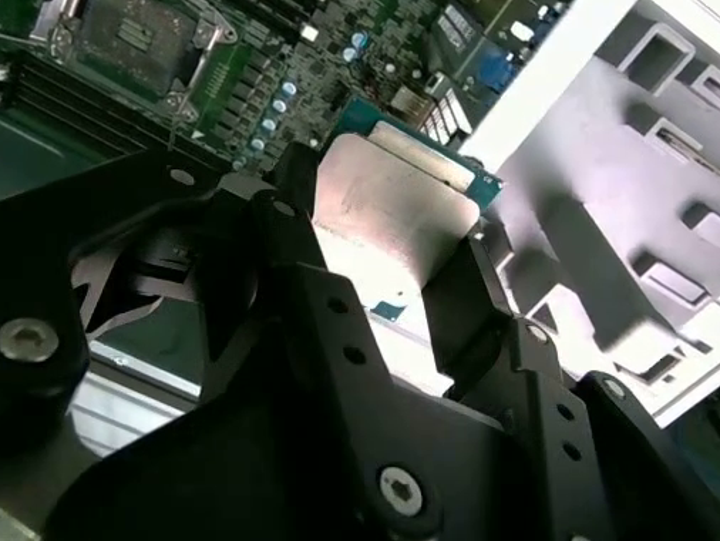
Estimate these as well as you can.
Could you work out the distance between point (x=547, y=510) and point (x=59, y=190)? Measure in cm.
approx. 8.5 cm
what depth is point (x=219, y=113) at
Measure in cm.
approx. 34.4 cm
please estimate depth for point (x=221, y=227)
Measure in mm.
approx. 106 mm
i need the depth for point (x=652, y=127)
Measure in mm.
approx. 339 mm
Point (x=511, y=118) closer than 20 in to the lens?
yes
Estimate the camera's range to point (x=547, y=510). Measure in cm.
approx. 7.4 cm
